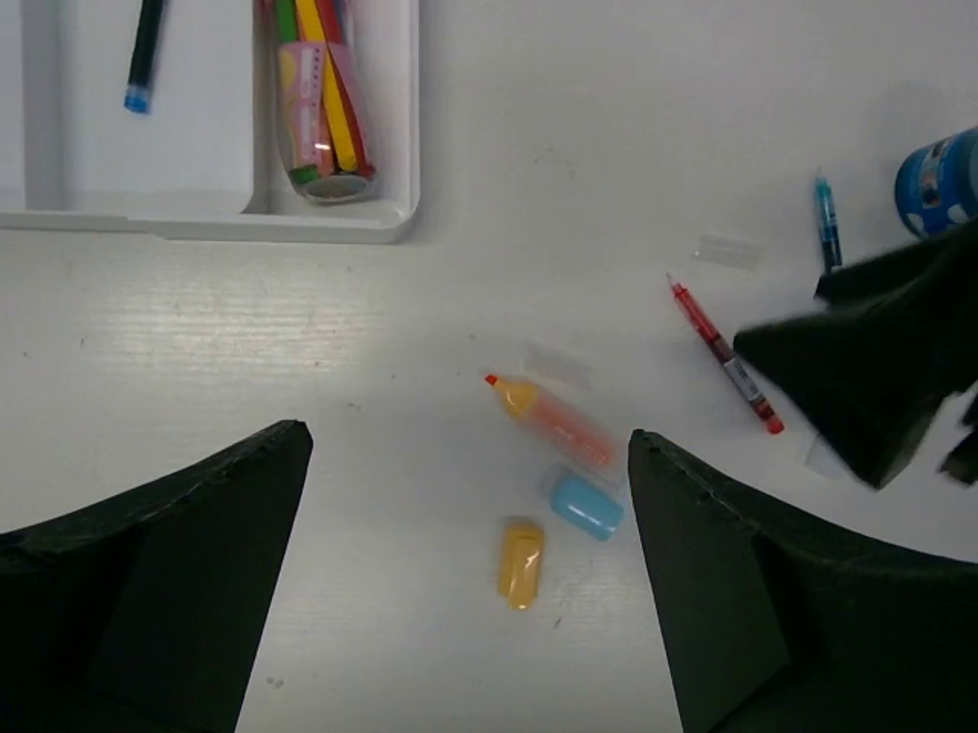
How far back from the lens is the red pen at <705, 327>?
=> 365 millimetres
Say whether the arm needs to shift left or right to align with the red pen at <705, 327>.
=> right
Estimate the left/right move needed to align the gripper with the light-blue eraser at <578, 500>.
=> 56 millimetres right
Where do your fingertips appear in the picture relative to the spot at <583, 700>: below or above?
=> above
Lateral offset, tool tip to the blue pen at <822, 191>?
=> 215 millimetres right
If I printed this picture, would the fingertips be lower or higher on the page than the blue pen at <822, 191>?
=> lower
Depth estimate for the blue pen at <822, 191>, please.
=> 376 millimetres
